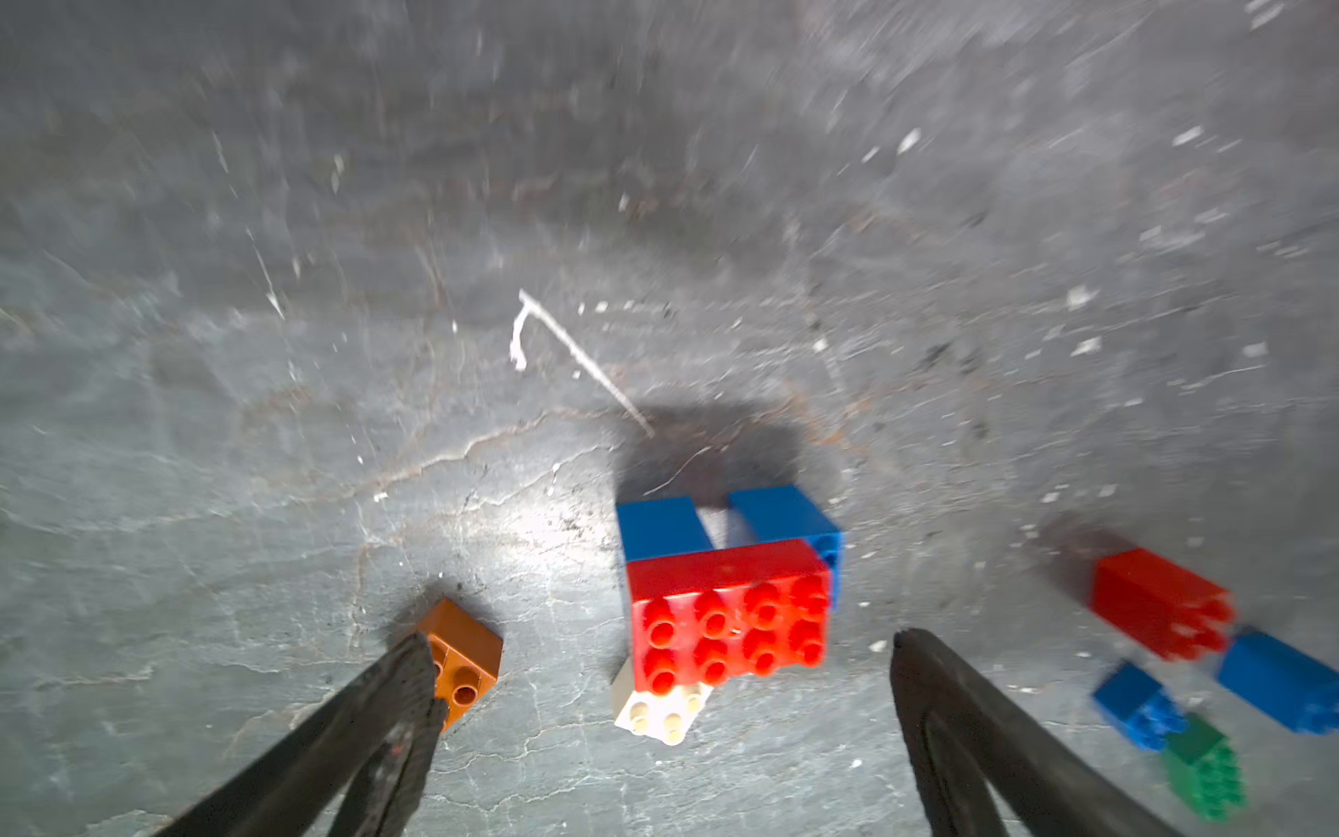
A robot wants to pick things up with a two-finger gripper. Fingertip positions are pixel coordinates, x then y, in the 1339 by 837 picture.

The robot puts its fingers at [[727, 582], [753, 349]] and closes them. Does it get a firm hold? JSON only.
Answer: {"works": false, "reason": "finger_hits_object"}

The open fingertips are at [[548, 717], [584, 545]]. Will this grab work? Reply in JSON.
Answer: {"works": false, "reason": "slips"}

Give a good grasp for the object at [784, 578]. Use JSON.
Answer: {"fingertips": [[607, 643], [817, 519]]}

